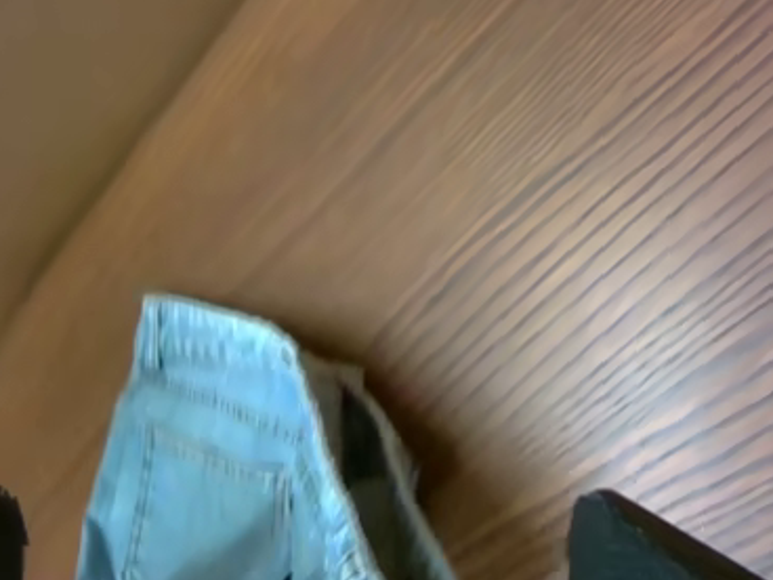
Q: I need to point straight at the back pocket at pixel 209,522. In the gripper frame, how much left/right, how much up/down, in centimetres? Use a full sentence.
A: The sideways and vertical offset from the gripper's axis to the back pocket at pixel 209,522 is 5.8 centimetres left and 26.2 centimetres down.
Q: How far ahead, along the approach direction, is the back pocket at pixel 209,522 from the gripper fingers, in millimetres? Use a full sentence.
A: The forward offset of the back pocket at pixel 209,522 from the gripper's fingertips along the gripper's pointing direction is 267 millimetres.
